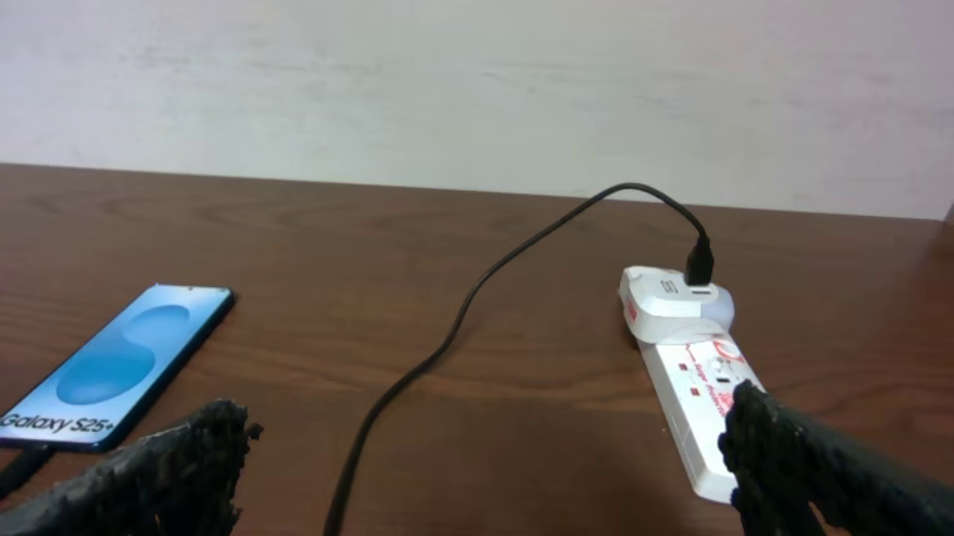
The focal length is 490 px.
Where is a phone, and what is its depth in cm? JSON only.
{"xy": [78, 414], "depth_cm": 28.5}
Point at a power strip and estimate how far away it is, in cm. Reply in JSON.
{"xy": [677, 314], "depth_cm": 33.7}
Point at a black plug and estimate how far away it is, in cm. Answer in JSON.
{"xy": [701, 261], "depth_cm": 34.6}
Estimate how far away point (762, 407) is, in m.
0.084
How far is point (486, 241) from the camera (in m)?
0.503
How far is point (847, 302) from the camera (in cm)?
42.7
